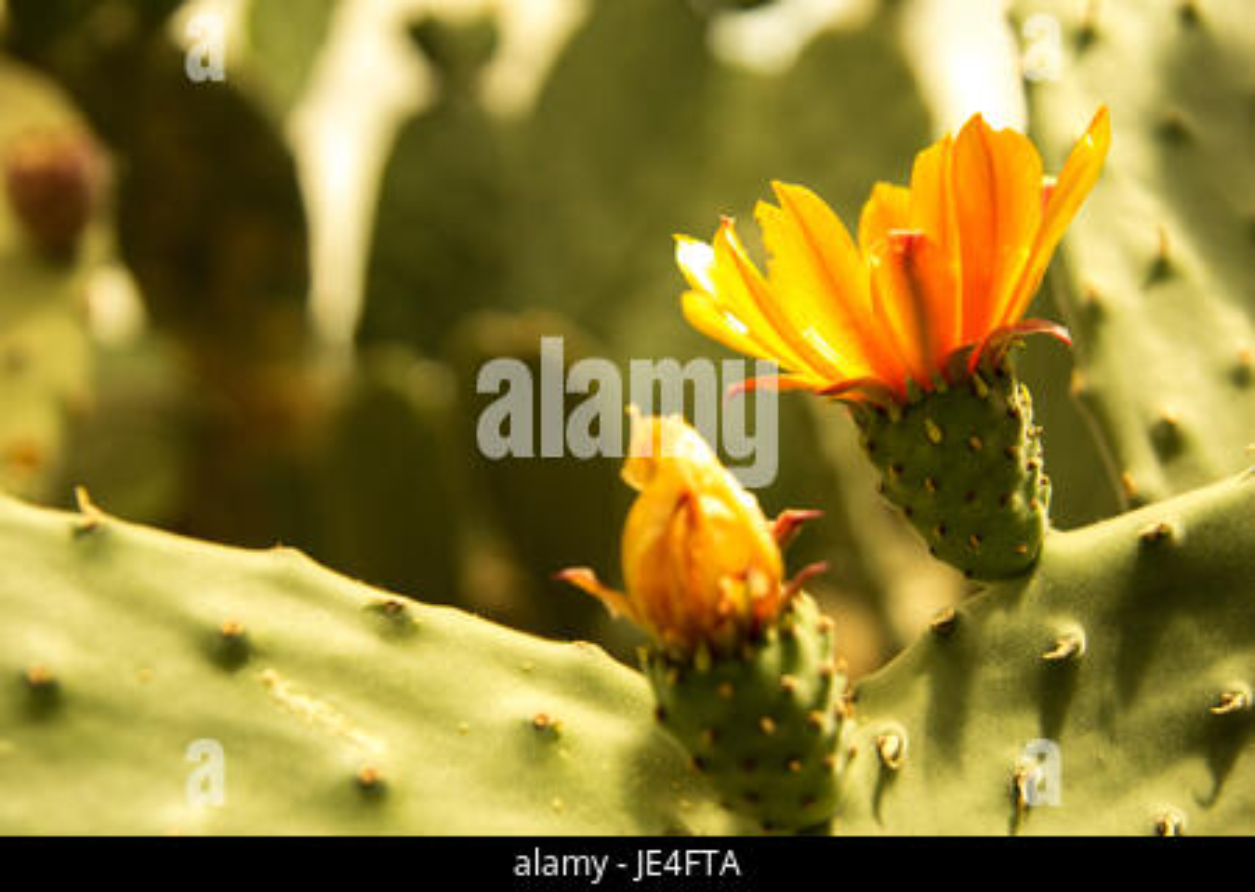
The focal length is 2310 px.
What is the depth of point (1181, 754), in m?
0.41
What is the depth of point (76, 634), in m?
0.40
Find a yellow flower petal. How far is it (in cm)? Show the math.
Location: (994, 218)
Endpoints: (980, 338), (999, 132)
Apparent span = sqrt((999 - 980)**2 + (338 - 132)**2) = 207 px
True span ~ 3.6 cm
Distance from the camera = focal length * true span / apparent span = 2310 * 3.6 / 207 = 40.2 cm
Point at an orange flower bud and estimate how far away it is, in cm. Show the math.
Location: (693, 544)
Endpoints: (653, 419), (723, 648)
Apparent span = sqrt((723 - 653)**2 + (648 - 419)**2) = 239 px
True span ~ 3.8 cm
Distance from the camera = focal length * true span / apparent span = 2310 * 3.8 / 239 = 36.7 cm
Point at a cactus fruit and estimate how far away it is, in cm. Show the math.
Location: (762, 717)
Endpoints: (734, 650), (807, 829)
Apparent span = sqrt((807 - 734)**2 + (829 - 650)**2) = 193 px
True span ~ 3.2 cm
Distance from the camera = focal length * true span / apparent span = 2310 * 3.2 / 193 = 38.3 cm
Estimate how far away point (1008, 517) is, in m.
0.42
